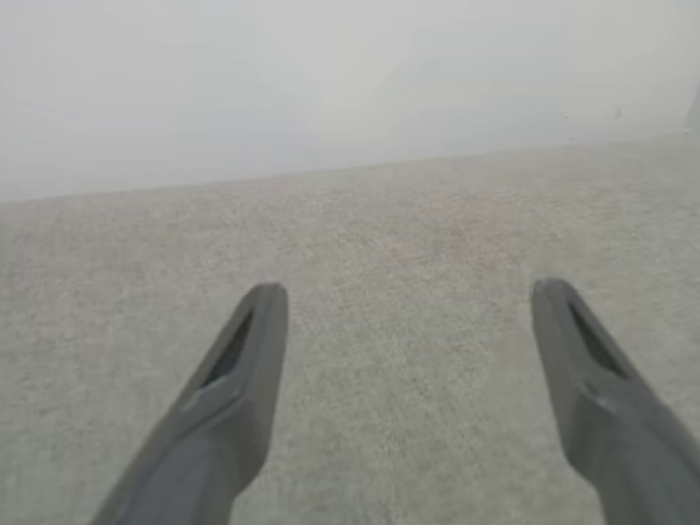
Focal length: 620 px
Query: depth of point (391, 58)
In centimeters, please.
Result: 47.6
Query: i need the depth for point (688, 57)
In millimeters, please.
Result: 594
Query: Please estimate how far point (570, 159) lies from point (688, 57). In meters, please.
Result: 0.388
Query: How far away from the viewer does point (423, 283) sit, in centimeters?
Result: 22.4
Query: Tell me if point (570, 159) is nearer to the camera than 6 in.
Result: No.
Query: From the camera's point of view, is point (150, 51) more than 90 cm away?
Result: No.
